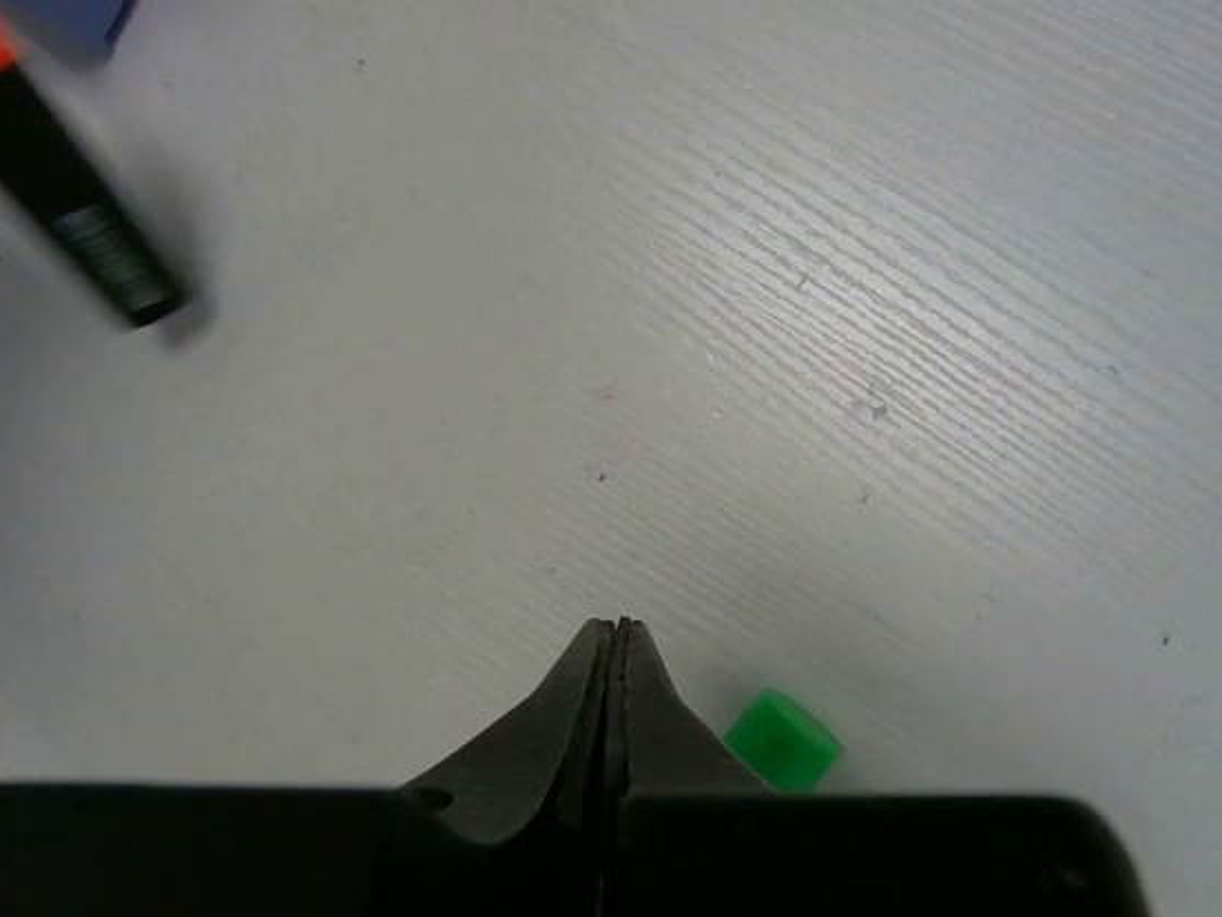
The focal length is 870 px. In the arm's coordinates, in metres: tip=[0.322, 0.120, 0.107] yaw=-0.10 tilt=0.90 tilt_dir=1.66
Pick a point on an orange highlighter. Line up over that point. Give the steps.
Orange highlighter: at (1, 120)
Going straight down, the gripper lands at: (713, 602)
Gap right in the picture ≈ -0.174 m
Gap up in the picture ≈ 0.124 m
Picture right, in the arm's axes = (cos(yaw), sin(yaw)) = (cos(-0.10), sin(-0.10)) = (0.995, -0.100)
Picture up, in the arm's axes = (-sin(yaw), cos(yaw)) = (0.100, 0.995)
Move = gap right * picture right + gap up * picture up = -0.174 * (0.995, -0.100) + 0.124 * (0.100, 0.995) = (-0.161, 0.141) m
Goal = tip + move = (0.322, 0.120) + (-0.161, 0.141) = (0.161, 0.261) m
Distance to move = sqrt((-0.161)^2 + 0.141^2) = 0.214 m
Already lined up (within 0.02 m)? 0.214 >= 0.02, so no
